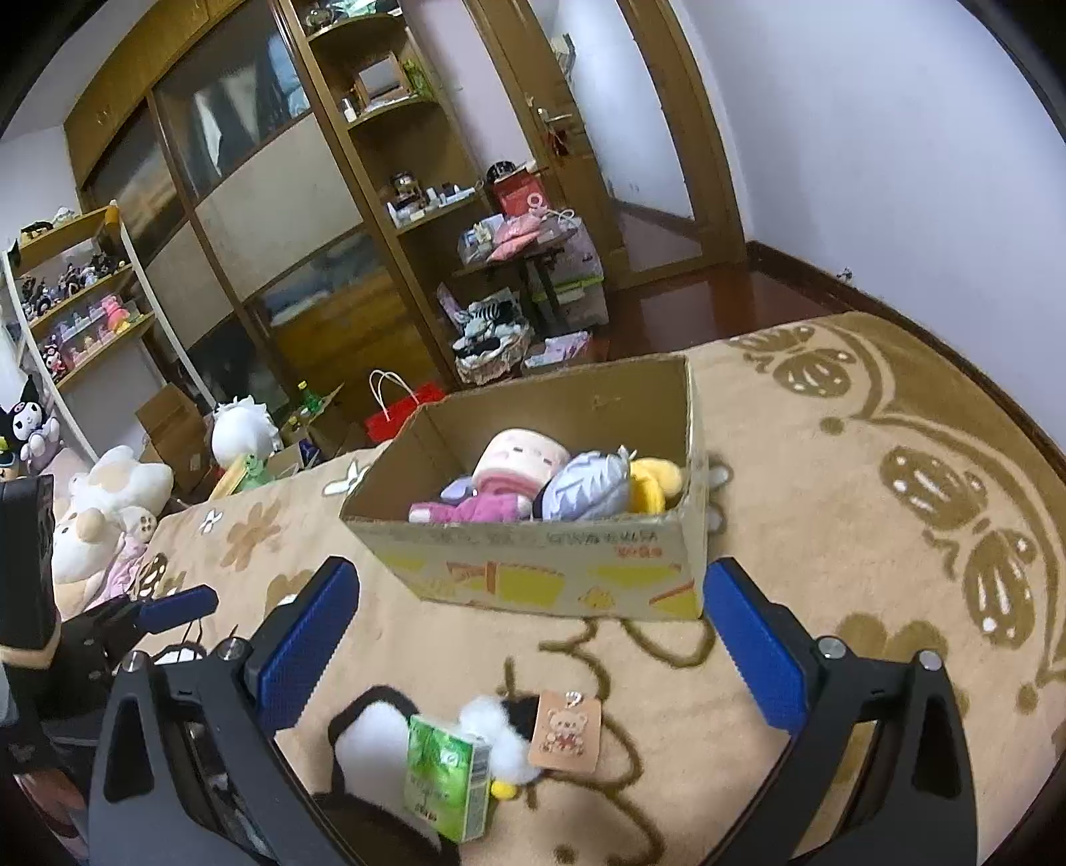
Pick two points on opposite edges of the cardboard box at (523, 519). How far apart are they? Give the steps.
True span ≈ 18.1 cm
Opposite edges: (523, 379), (523, 612)
Span in pixels = 612 − 379 = 233 px
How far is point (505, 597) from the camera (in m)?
0.278
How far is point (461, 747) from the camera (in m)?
0.177
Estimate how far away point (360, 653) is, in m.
0.308
